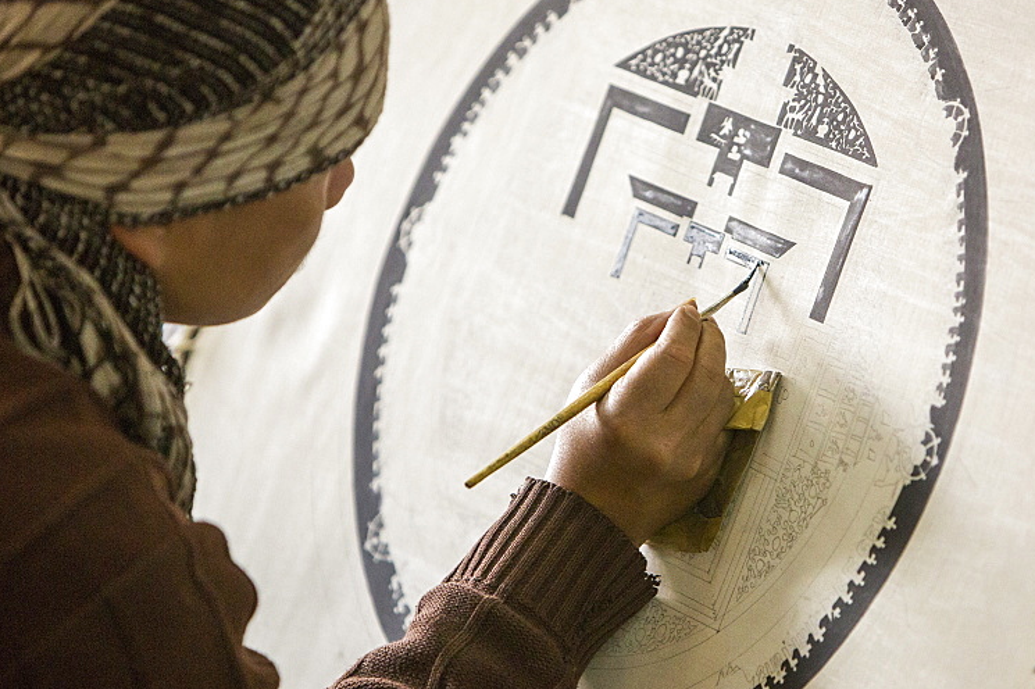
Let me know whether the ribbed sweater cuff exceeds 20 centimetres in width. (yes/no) no
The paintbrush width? approx. 0.8 centimetres
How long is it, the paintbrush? approx. 18.7 centimetres
